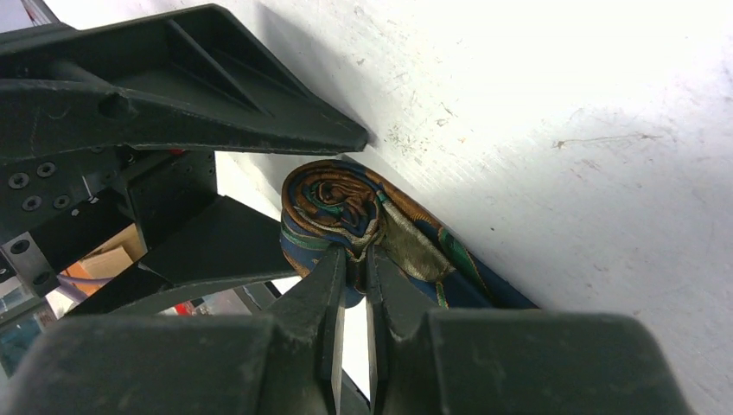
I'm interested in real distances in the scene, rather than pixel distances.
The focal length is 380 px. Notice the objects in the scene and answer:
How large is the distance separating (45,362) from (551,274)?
0.393 feet

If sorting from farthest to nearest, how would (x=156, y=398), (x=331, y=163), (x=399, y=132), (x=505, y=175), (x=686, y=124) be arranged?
(x=331, y=163)
(x=399, y=132)
(x=505, y=175)
(x=686, y=124)
(x=156, y=398)

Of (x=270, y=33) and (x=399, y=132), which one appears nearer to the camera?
(x=399, y=132)

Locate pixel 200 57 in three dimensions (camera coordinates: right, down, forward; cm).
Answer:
(-5.9, -5.4, 13.3)

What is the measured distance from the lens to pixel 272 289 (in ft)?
1.229

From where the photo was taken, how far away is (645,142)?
0.264ft

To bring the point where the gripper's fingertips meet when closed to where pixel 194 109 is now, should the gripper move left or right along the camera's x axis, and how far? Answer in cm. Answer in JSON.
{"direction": "left", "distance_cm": 5.0}

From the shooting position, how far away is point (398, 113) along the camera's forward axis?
0.130 metres

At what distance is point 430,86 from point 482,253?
61 mm

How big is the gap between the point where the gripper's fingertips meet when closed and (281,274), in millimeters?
54

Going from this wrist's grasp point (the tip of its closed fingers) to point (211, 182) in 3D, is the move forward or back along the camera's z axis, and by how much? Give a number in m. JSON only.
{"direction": "forward", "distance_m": 0.054}

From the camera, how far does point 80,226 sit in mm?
163

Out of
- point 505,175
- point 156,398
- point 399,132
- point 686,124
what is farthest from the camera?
point 399,132

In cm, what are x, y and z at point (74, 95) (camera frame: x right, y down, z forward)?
(-7.8, -3.0, 9.9)

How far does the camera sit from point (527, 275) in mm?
123

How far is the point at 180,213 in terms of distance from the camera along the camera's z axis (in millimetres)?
191

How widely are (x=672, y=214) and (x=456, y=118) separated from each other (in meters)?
0.058

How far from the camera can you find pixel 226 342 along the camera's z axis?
3.2 cm

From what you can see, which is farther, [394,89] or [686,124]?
[394,89]

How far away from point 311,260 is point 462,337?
0.121 metres

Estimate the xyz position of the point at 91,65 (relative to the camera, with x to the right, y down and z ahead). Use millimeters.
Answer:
(-85, -44, 115)

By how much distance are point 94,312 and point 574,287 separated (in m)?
0.183

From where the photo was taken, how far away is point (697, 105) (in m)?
0.071

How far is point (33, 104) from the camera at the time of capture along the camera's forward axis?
95mm

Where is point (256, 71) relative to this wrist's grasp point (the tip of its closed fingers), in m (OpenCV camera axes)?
(-0.040, -0.073, 0.001)

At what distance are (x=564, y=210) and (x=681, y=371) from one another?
2.09 inches

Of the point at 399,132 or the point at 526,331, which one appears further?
the point at 399,132
